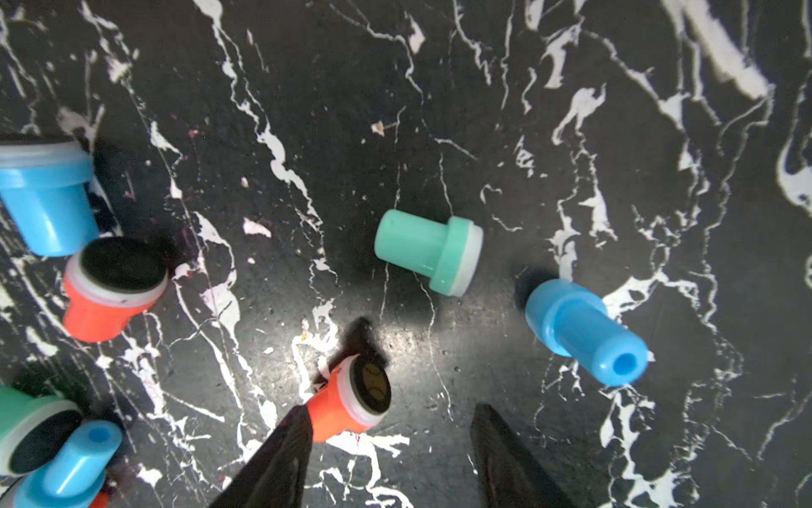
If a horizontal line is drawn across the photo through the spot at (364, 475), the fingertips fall above it.
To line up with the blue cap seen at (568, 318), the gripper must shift right.
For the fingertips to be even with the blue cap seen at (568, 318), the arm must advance 2.1 centimeters.
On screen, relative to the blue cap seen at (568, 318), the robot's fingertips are lower.
